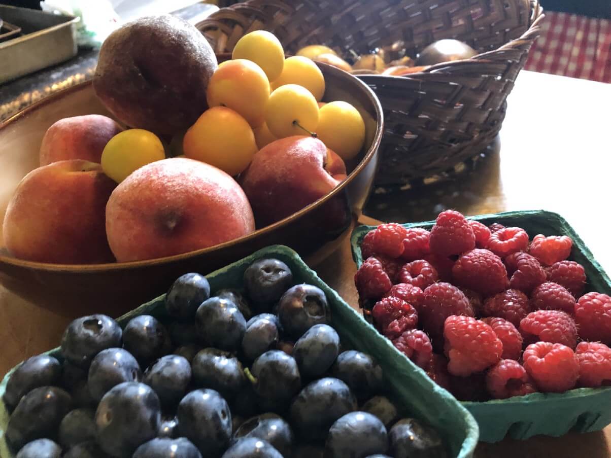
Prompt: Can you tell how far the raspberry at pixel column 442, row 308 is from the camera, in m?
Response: I'd say 0.250 m.

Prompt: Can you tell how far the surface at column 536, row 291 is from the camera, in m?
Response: I'd say 0.262 m.

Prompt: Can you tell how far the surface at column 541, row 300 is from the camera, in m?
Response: I'd say 0.257 m.

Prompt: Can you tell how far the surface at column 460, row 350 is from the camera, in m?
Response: I'd say 0.235 m.

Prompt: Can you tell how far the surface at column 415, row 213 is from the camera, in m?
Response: I'd say 0.346 m.

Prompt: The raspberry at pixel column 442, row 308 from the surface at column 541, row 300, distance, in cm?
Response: Roughly 3.8 cm.

